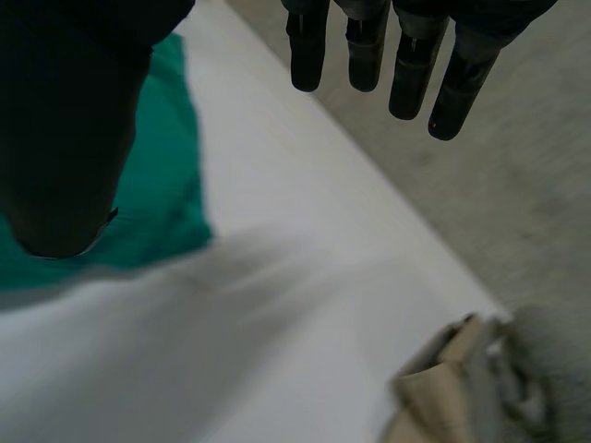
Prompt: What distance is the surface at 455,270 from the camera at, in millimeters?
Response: 583 millimeters

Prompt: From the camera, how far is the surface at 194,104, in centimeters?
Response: 39.5 centimeters

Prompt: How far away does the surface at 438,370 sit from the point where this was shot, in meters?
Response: 0.255 meters

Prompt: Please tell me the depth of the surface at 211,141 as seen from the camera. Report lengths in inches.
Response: 14.6 inches

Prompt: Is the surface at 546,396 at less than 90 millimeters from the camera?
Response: no

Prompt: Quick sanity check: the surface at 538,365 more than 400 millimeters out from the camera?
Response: no

